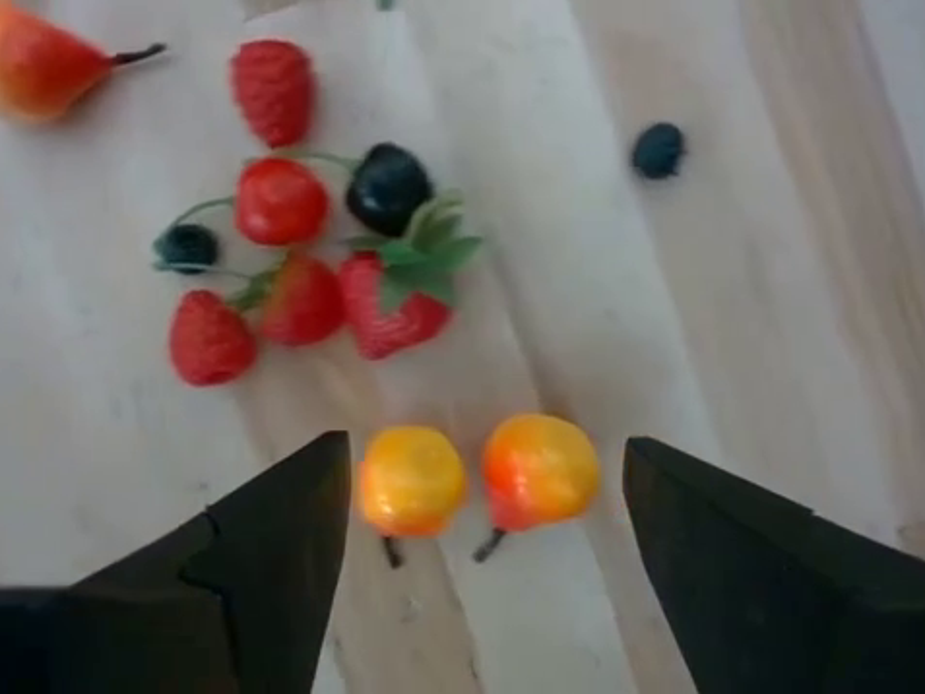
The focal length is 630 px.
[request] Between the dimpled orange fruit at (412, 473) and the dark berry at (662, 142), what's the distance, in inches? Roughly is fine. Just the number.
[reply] 4
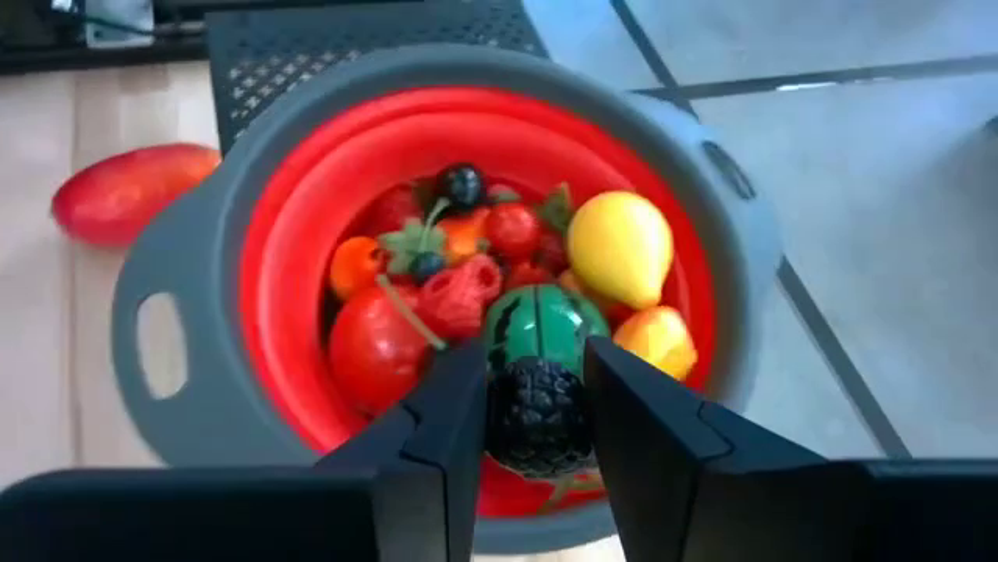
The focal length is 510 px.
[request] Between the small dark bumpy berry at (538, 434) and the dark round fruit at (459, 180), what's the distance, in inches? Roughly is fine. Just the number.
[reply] 6
